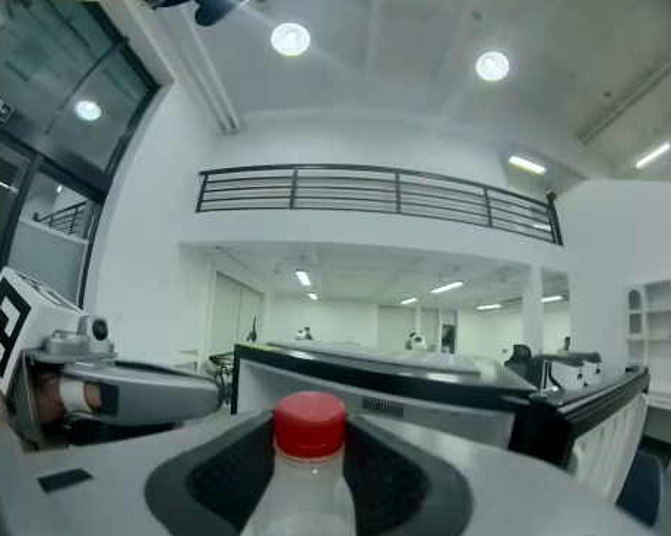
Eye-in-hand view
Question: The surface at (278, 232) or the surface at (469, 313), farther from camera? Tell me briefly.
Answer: The surface at (469, 313).

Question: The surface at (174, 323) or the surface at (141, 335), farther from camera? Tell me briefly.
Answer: The surface at (174, 323).

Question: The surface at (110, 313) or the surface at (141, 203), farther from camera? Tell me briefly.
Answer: The surface at (141, 203).

